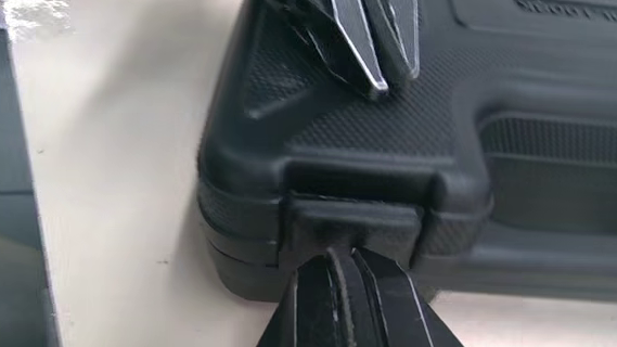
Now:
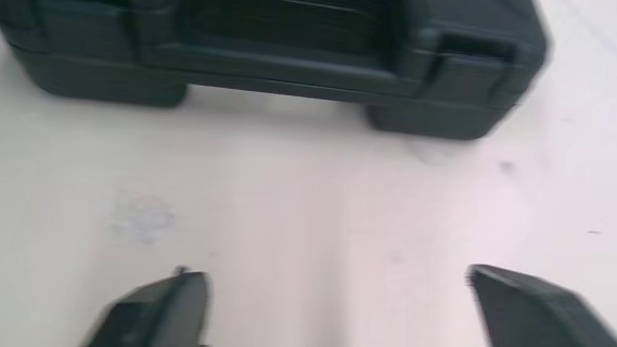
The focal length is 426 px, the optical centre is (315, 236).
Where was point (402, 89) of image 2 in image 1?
out of view
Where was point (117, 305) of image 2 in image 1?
on the gripper
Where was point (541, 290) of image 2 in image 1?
on the gripper
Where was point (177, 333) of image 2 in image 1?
on the gripper
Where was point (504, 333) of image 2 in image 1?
on the gripper
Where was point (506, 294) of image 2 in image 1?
on the gripper
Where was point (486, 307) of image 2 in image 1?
on the gripper
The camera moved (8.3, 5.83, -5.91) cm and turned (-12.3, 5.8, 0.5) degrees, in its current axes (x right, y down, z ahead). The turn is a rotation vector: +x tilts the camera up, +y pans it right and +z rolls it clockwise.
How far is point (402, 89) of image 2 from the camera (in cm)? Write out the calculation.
Same point in image 1: out of view, so can't triangulate
Depth by eye ≈ 16.4 cm
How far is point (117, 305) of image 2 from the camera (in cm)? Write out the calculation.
Same point in image 1: it moves with the camera, so can't triangulate
Depth by eye ≈ 7.4 cm
